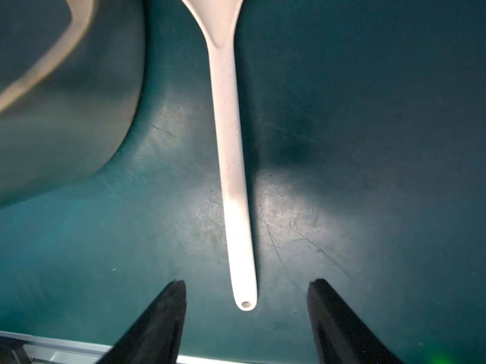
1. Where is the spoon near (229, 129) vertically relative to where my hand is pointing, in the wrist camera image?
5.1 cm up
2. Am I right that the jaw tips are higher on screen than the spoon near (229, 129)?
no
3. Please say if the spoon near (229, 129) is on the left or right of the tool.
left
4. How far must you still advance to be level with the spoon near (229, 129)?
about 8.1 cm
